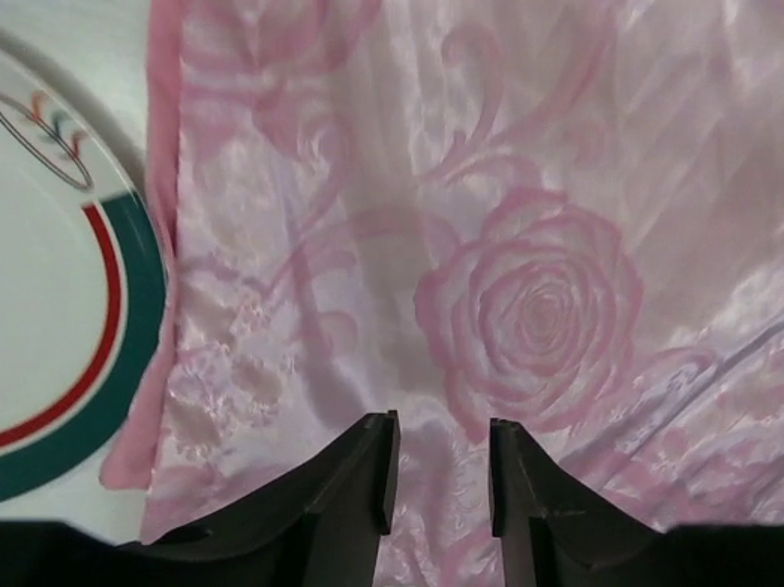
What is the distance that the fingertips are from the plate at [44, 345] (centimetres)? 20.2 cm
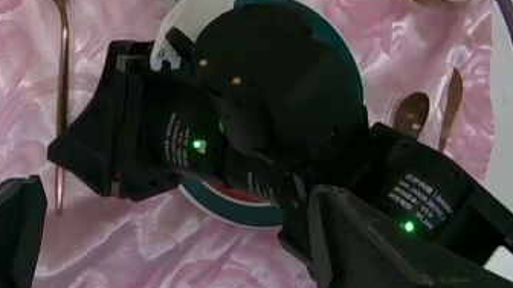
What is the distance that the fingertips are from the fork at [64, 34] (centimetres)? 33.7 cm
